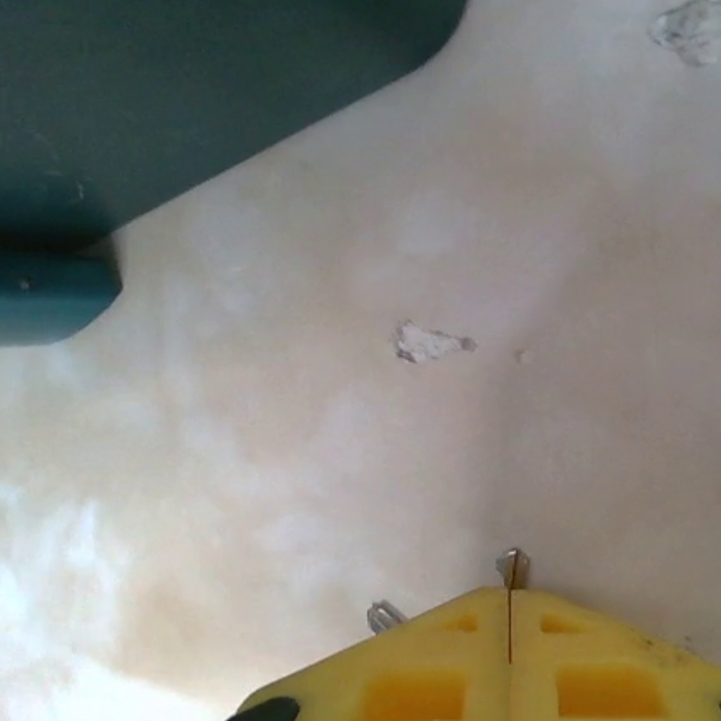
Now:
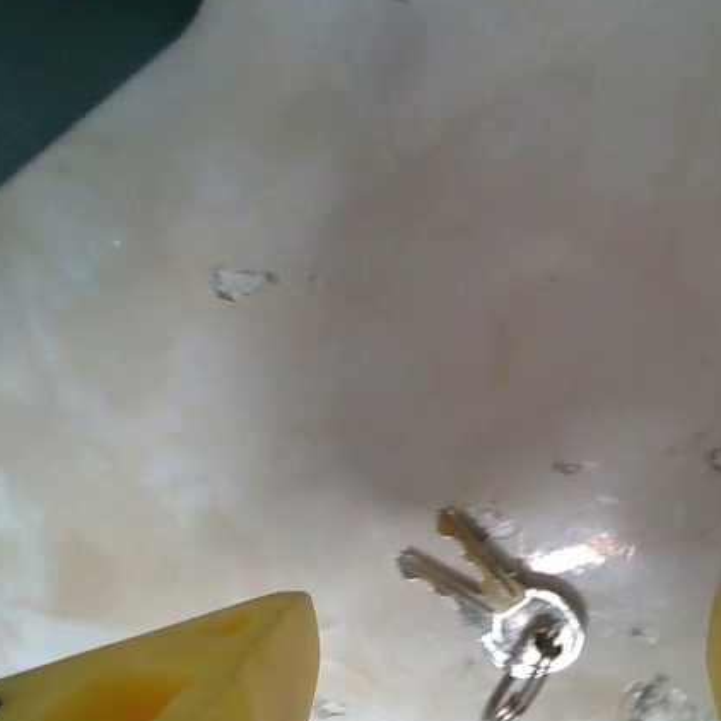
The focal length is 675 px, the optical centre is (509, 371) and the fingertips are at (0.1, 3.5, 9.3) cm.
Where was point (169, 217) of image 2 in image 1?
[359, 260]
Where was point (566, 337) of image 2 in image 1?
out of view
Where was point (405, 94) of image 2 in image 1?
[680, 167]
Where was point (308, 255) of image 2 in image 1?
[519, 326]
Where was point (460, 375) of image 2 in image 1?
[679, 489]
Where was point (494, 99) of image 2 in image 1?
out of view
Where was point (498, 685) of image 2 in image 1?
out of view
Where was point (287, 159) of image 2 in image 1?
[518, 218]
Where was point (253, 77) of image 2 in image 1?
[497, 123]
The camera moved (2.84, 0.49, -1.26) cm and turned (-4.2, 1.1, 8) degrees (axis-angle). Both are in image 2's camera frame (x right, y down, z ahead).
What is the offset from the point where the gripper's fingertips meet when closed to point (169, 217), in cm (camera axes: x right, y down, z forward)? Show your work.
In image 1: (359, 260)
Lens distortion: small
Without the rotation = (359, 260) rotated by (4.2, -1.1, -8) degrees = (325, 231)
Disparity in x = 325 - 169 = 156 px
Pixels from centre = 325 - 509 = -184 px
Depth = (focal length · move right - pixels from centre · move ahead) / disparity = (675 · 2.84 - (-184) · (-1.26)) / 156 = (1917 - 231.84) / 156 = 1685.16 / 156 = 10.8 cm
Right of the camera = (x - centre x) · depth / focal length = (169 - 509) · 10.8 / 675 = -5.4 cm
Down from the camera = (y - centre y) · depth / focal length = (217 - 371) · 10.8 / 675 = -2.5 cm
Offset = (right, down, depth) - fingertips = (-5.4, -2.5, 10.8) - (0.1, 3.5, 9.3) = (-5.5, -6.0, 1.5) cm
If I closed now, would that point be between the fingertips? no
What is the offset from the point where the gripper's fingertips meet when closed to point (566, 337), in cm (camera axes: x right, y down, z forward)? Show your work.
In image 1: out of view, so can't triangulate
Estimated depth ≈ 9.3 cm
Right of the camera = (x - centre x) · depth / focal length = (566 - 509) · 9.3 / 675 = 0.8 cm
Down from the camera = (y - centre y) · depth / focal length = (337 - 371) · 9.3 / 675 = -0.5 cm
Offset = (right, down, depth) - fingertips = (0.8, -0.5, 9.3) - (0.1, 3.5, 9.3) = (0.7, -4.0, 0.0) cm
If I closed now, would that point be between the fingertips? no
